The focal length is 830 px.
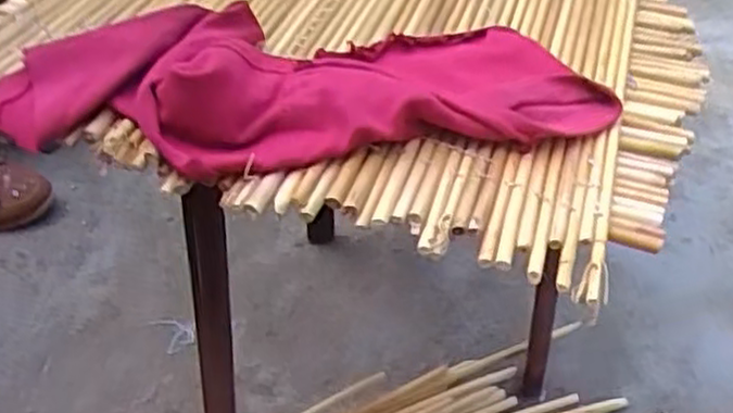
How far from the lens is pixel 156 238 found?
1.042 metres

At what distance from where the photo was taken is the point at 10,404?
0.875 meters

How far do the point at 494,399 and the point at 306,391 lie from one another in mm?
199

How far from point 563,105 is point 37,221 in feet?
2.705

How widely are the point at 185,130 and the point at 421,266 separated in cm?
62.9

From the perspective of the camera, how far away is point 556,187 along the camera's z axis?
1.400ft

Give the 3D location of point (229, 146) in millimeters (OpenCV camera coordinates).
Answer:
(-71, -31, 427)

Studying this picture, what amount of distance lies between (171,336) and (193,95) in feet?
1.869

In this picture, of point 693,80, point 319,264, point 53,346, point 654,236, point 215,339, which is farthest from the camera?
point 319,264

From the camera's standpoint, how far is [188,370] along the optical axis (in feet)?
2.982

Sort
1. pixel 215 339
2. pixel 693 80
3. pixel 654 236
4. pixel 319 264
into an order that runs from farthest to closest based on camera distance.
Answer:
pixel 319 264, pixel 215 339, pixel 693 80, pixel 654 236

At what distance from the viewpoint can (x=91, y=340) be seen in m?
0.932

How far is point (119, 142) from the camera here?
426 millimetres

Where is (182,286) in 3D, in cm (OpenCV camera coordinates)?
(-21.7, 9.4, 97.8)

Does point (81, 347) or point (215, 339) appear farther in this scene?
point (81, 347)

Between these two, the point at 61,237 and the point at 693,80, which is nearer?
the point at 693,80

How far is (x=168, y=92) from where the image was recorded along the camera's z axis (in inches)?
16.28

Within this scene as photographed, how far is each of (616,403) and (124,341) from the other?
0.539 meters

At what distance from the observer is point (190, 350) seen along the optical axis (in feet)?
3.067

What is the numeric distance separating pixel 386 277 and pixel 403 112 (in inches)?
23.38

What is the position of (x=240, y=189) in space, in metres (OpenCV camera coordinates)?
(-0.063, -0.008, 0.411)

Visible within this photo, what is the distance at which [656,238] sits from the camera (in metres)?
0.414

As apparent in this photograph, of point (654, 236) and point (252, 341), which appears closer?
point (654, 236)
